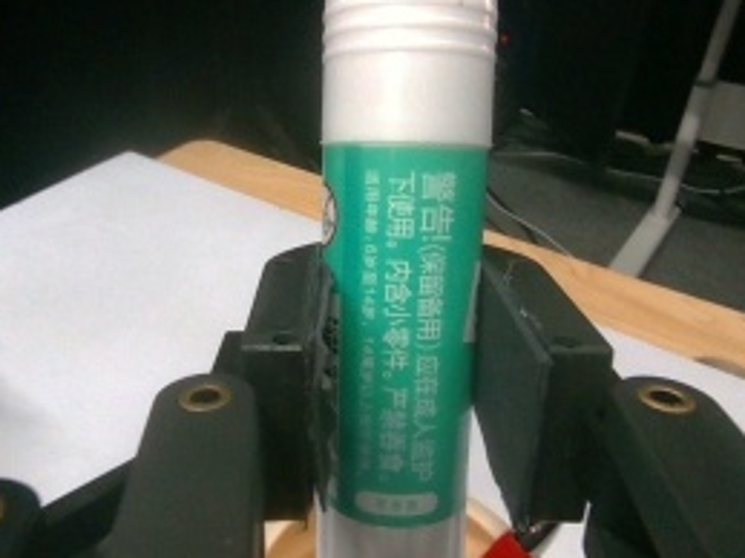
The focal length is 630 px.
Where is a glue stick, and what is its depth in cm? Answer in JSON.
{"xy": [409, 1], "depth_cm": 8.4}
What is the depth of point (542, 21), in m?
1.887
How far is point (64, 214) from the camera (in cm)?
53.2
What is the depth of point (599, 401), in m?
0.072
